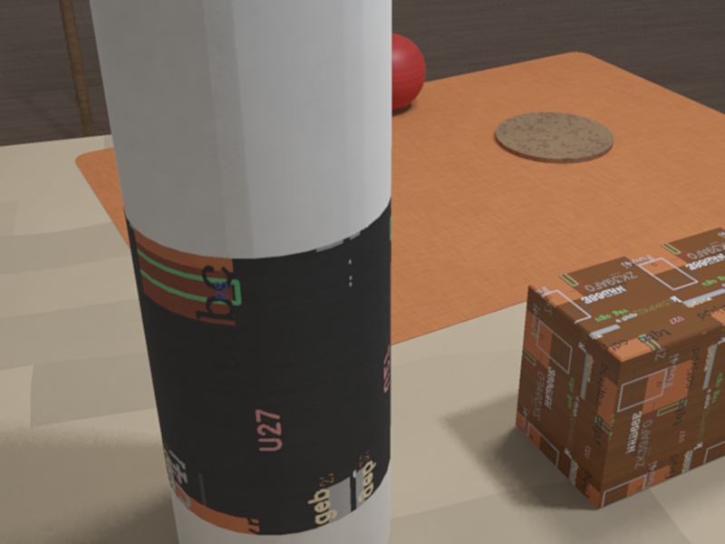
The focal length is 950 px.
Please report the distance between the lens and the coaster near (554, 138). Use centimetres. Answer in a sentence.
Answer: The image puts the coaster near (554, 138) at a depth of 71.5 cm.
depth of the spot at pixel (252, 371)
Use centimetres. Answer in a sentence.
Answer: In camera coordinates, the spot at pixel (252, 371) has a depth of 29.8 cm.
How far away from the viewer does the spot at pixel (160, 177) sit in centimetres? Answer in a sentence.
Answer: The camera sees the spot at pixel (160, 177) at a depth of 27.0 cm.
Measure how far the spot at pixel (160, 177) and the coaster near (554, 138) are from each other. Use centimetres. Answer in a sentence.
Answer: The direct distance between the spot at pixel (160, 177) and the coaster near (554, 138) works out to 49.4 cm.
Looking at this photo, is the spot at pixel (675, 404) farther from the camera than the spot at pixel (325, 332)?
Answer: yes
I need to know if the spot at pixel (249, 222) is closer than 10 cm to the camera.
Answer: no
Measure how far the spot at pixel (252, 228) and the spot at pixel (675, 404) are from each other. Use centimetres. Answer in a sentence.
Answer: Going straight from the spot at pixel (252, 228) to the spot at pixel (675, 404) covers 20.9 cm.
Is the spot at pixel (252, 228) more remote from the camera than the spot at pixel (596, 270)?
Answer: no
